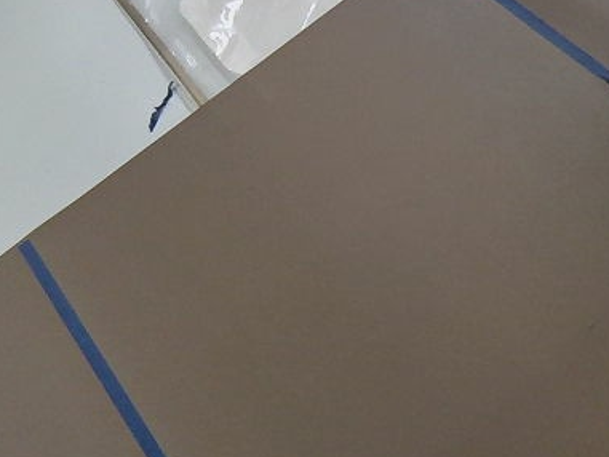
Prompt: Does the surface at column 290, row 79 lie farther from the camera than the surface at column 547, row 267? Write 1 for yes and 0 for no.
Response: 1

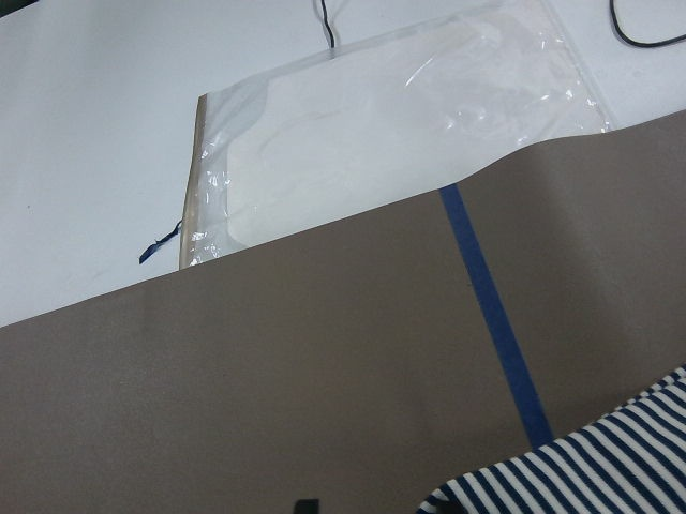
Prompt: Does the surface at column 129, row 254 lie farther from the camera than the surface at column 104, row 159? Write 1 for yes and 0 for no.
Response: 0

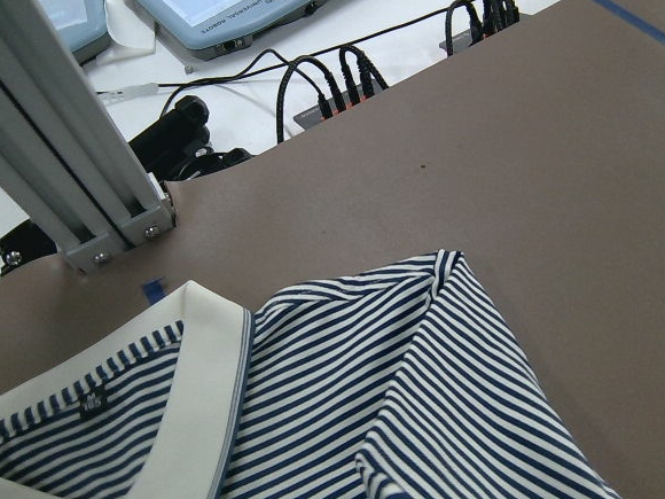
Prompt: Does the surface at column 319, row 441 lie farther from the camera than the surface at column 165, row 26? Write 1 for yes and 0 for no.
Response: 0

